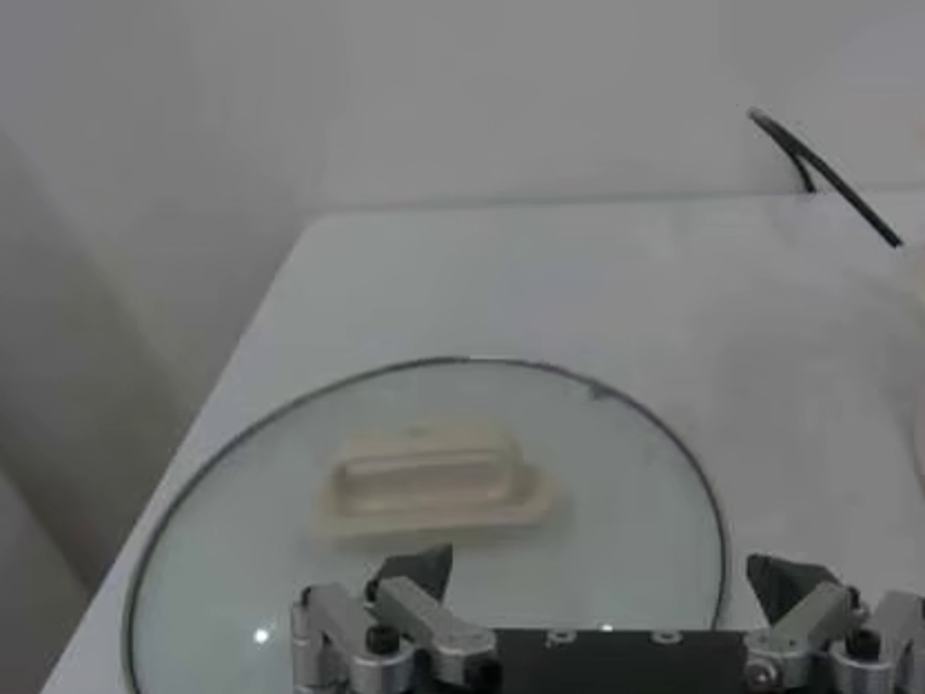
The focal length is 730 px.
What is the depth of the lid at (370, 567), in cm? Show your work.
True size ≈ 28.1 cm
Endpoints: (127, 669), (678, 439)
Apparent size = sqrt((678 - 127)^2 + (669 - 439)^2) = 597 px
Distance = focal length * true size / apparent size = 730 * 28.1 / 597 = 34.4 cm
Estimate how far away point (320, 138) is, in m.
0.601
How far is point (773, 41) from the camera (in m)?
0.568
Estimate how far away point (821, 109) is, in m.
0.606
